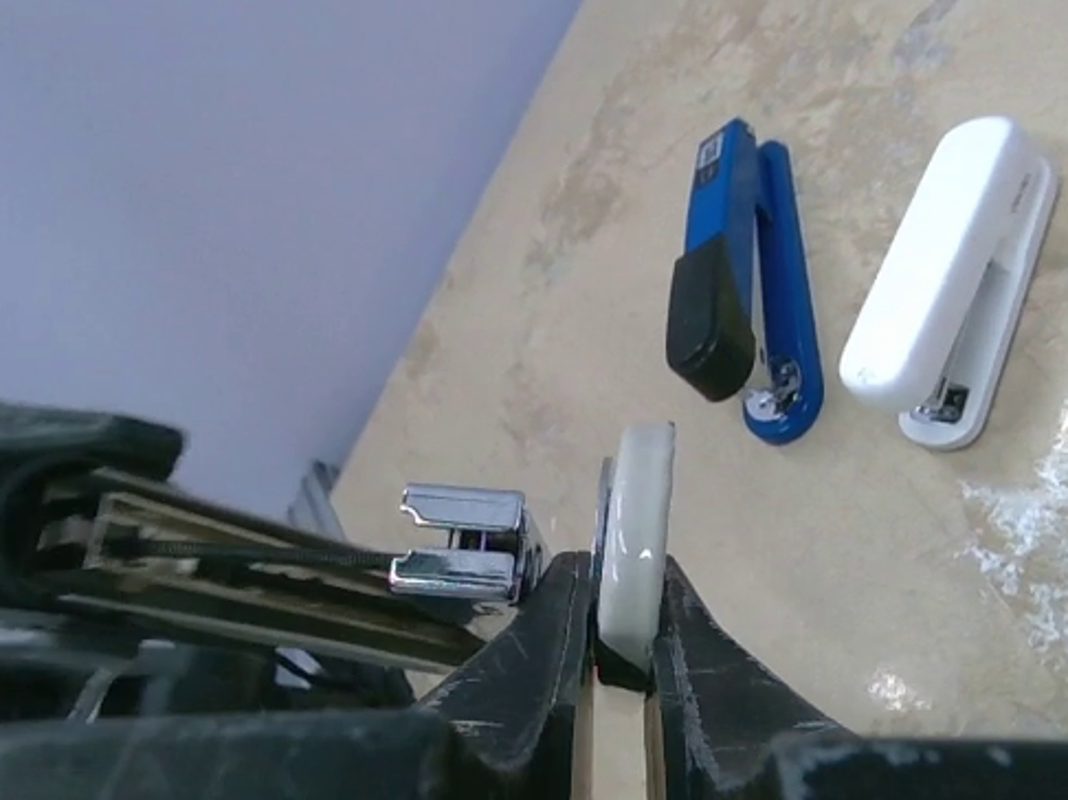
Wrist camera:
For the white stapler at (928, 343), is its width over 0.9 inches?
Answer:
yep
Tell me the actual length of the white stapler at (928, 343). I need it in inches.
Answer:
4.1
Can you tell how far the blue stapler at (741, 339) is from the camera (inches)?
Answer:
12.7
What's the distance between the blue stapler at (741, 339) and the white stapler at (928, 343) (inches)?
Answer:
3.1
